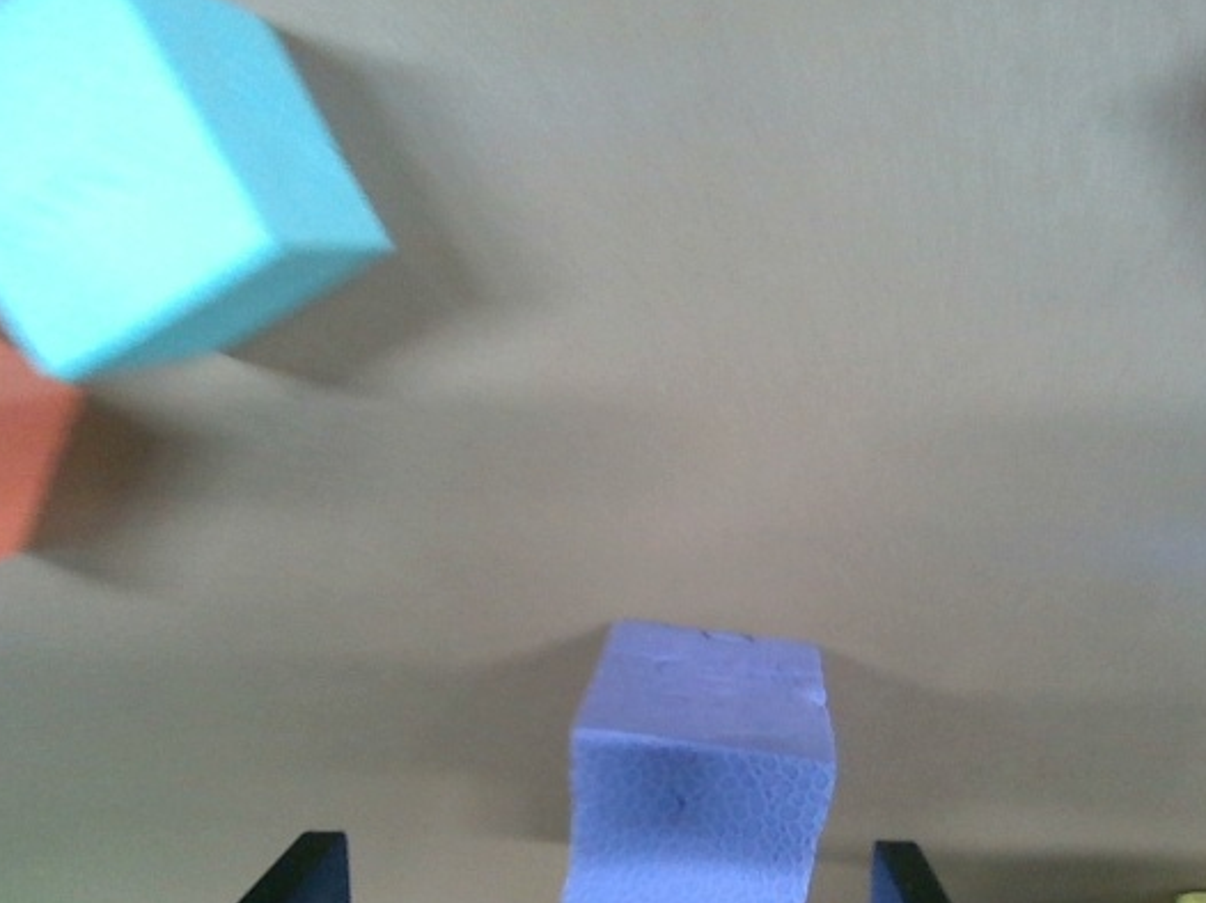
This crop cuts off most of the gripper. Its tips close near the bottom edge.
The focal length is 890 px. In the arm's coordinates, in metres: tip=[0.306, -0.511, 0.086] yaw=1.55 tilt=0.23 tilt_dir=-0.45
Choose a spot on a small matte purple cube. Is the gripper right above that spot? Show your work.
Small matte purple cube: pixel (698, 789)
Going straight down, the gripper lands at: (630, 805)
Gap right in the image ≈ 0.014 m
Gap up in the image ≈ 0.004 m
Image right, in the arm's axes = (cos(yaw), sin(yaw)) = (cos(1.55), sin(1.55)) = (0.021, 1.000)
Image up, in the arm's axes = (-sin(yaw), cos(yaw)) = (-1.000, 0.021)
Move = gap right × image right + gap up × image up = 0.014 × (0.021, 1.000) + 0.004 × (-1.000, 0.021) = (-0.004, 0.014) m
Target = tip + move = (0.306, -0.511) + (-0.004, 0.014) = (0.302, -0.497) m
Distance to move = √((-0.004)² + 0.014²) = 0.015 m
Lined up (within 0.02 m)? 0.015 < 0.02, so yes
